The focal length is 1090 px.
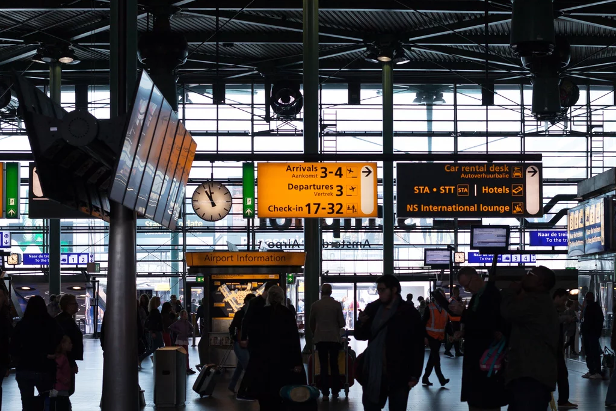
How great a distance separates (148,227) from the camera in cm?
4068

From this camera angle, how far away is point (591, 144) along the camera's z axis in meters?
39.4

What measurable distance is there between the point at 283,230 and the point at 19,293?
36.1ft

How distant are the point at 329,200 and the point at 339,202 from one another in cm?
21

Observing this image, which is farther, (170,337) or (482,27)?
(482,27)

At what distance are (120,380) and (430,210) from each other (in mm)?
12701

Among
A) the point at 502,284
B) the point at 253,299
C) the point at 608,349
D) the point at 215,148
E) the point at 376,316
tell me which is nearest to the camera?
the point at 376,316

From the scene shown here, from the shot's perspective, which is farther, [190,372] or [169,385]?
[190,372]

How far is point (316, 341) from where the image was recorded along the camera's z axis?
607 inches

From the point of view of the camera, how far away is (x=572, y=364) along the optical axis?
77.0ft

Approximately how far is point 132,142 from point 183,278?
3061 centimetres

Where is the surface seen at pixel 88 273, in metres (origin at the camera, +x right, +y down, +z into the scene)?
(-7.17, 2.22, 35.62)

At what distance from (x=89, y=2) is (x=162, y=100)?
17.4 m

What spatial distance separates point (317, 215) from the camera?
21.3 meters

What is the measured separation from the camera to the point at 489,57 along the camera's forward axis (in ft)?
113

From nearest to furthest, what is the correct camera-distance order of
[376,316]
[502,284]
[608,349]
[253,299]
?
[376,316]
[253,299]
[608,349]
[502,284]

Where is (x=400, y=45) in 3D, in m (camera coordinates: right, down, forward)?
(2.59, -4.49, 30.54)

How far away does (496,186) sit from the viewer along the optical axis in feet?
70.6

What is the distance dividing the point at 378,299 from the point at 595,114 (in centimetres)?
3186

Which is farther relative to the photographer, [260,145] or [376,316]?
[260,145]

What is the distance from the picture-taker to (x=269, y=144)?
38.9 meters

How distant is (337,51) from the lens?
3357 cm

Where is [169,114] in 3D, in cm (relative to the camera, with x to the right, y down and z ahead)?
(-149, -98, 1177)
